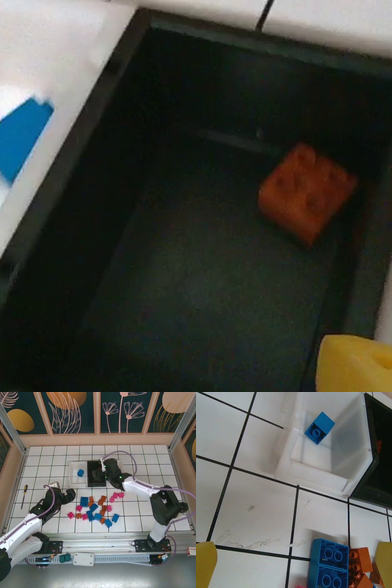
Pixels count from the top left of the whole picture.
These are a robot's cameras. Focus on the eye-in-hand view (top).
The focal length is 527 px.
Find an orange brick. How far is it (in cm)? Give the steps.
Location: (309, 190)
Endpoints: (278, 226), (329, 158)
Apparent span = √((329 − 278)² + (226 − 158)²) = 85 px
Physical span ≈ 3.8 cm
Distance from the camera = focal length × physical span / apparent span = 527 × 3.8 / 85 = 23.6 cm
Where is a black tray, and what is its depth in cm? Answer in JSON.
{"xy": [219, 303], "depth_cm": 23.6}
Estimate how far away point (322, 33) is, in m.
0.297
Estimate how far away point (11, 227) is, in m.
0.188
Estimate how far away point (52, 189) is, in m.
0.191
